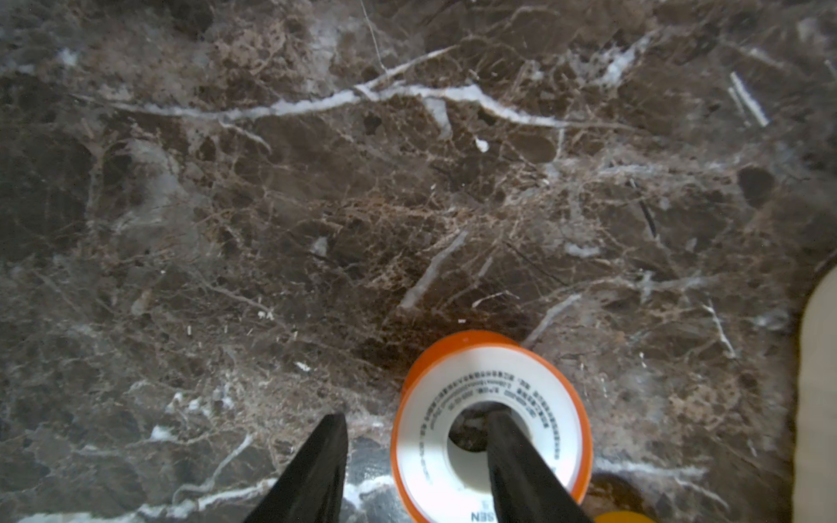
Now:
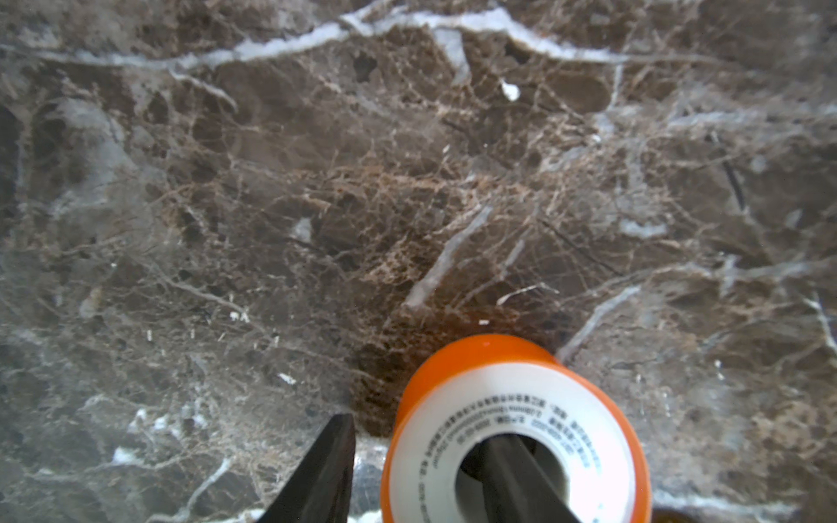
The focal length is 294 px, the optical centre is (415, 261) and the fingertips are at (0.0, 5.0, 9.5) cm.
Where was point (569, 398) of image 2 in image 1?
[532, 375]
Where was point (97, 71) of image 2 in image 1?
[161, 119]
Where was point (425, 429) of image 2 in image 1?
[425, 399]
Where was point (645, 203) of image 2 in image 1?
[583, 231]
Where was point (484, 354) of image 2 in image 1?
[466, 342]
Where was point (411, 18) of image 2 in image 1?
[408, 89]
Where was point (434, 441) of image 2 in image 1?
[431, 408]
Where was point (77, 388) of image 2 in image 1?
[124, 374]
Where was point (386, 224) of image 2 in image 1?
[386, 243]
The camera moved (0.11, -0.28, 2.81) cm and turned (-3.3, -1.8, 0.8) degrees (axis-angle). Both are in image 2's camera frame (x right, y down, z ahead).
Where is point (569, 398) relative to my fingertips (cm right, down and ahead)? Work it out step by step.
In image 1: (532, 375)
Lens distortion: small
Without the rotation = (532, 375) rotated by (3.3, 1.8, -0.8) degrees = (542, 356)
Parallax in y = 356 - 398 = -42 px
Pixels from centre = 356 - 261 = 95 px
Depth = (focal length * move down - pixels from centre * move ahead) / parallax = (294 * (-0.28) - 95 * 2.81) / (-42) = (-82.32 - 266.95) / (-42) = -349.27 / (-42) = 8.3 cm
Right of the camera ~ 4.4 cm
Down from the camera ~ 3.7 cm
From the fingertips = (right, down, depth) - fingertips = (4.4, 3.7, 8.3) - (0.0, 5.0, 9.5) = (4.4, -1.3, -1.2) cm
Would closing now pinch that exact spot? maybe
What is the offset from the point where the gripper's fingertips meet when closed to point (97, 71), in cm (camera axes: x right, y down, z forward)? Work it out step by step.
In image 1: (161, 119)
Lens distortion: small
Without the rotation = (161, 119) rotated by (3.3, 1.8, -0.8) degrees = (168, 105)
Parallax in x = 168 - 97 = 71 px
Pixels from centre = 168 - 415 = -247 px
Depth = (focal length * move right - pixels from centre * move ahead) / parallax = (294 * 0.11 - (-247) * 2.81) / 71 = (32.34 - (-694.07)) / 71 = 726.41 / 71 = 10.2 cm
Right of the camera ~ -11.1 cm
Down from the camera ~ -6.2 cm
From the fingertips = (right, down, depth) - fingertips = (-11.1, -6.2, 10.2) - (0.0, 5.0, 9.5) = (-11.1, -11.2, 0.7) cm
Would closing now pinch that exact spot? no
